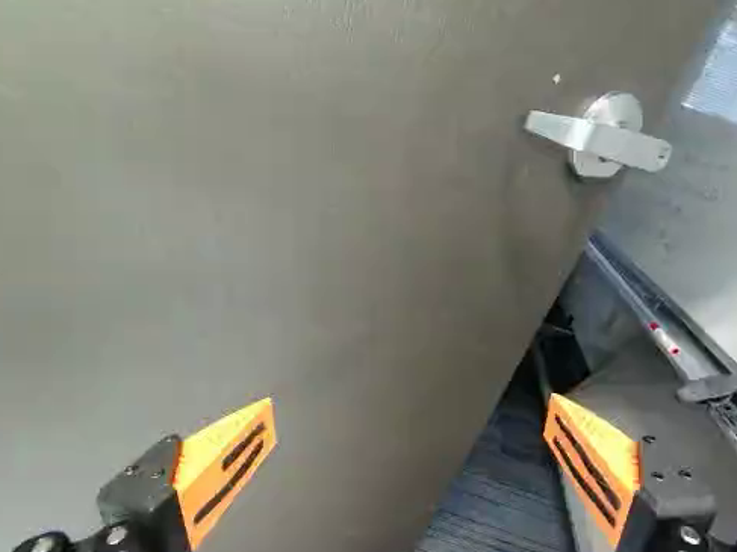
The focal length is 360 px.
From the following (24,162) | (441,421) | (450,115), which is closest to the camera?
(24,162)

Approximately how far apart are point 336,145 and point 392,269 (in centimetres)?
11.5

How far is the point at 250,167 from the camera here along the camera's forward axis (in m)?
0.257

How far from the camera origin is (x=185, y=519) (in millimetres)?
112

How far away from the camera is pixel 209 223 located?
265mm

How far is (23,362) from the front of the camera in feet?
0.879

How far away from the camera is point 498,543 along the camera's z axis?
0.900 meters

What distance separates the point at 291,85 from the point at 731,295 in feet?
3.091

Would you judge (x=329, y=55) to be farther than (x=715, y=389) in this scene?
No

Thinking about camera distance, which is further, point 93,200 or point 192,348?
point 192,348

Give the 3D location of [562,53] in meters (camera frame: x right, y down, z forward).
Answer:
(0.149, -0.169, 0.285)

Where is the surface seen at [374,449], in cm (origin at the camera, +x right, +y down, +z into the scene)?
(0.8, 24.7, 48.6)

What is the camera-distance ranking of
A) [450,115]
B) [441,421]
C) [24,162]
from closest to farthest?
1. [24,162]
2. [450,115]
3. [441,421]

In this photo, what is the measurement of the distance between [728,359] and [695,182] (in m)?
0.577

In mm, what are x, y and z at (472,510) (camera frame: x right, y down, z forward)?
(310, 703, 977)

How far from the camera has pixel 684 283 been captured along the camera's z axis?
2.776ft

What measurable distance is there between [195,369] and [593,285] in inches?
68.34

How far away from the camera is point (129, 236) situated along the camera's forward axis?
25.2 centimetres

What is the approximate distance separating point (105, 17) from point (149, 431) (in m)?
0.310

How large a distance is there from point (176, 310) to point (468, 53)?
28.2 cm

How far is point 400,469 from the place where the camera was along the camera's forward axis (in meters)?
0.539

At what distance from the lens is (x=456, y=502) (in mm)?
990
